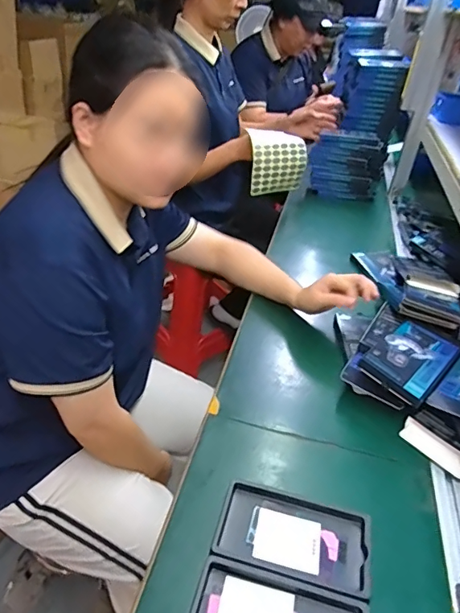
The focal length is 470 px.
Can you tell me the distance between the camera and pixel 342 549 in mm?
496

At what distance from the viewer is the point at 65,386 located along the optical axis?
644 mm

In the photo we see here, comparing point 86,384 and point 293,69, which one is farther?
point 293,69

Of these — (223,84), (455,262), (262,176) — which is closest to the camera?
(455,262)

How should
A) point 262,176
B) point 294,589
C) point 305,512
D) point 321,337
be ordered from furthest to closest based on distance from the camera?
point 262,176
point 321,337
point 305,512
point 294,589

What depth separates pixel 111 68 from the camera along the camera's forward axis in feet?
1.85

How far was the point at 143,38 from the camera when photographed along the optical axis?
552mm

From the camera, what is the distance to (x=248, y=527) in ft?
1.65

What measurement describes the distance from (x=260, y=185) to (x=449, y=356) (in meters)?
0.65

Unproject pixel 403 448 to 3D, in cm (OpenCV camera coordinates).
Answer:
(23.3, 19.1, 62.9)

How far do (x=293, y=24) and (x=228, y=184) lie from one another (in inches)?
26.29

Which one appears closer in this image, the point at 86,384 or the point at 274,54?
the point at 86,384

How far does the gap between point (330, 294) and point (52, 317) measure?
1.354ft

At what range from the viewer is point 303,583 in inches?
18.16

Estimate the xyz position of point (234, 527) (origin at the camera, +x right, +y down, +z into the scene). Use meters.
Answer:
(0.005, 0.236, 0.500)

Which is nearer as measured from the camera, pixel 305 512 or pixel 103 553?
pixel 305 512

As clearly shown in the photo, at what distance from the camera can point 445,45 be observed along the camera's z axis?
115.1 centimetres

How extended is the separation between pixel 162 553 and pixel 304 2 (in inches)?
64.20

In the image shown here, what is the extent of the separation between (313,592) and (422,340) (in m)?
0.40

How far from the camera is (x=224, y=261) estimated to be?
2.958 ft

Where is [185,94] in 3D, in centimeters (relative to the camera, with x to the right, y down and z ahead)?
(-5.6, -26.5, 58.4)

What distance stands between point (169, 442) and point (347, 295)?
0.48 m

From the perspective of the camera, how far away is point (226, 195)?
4.428ft
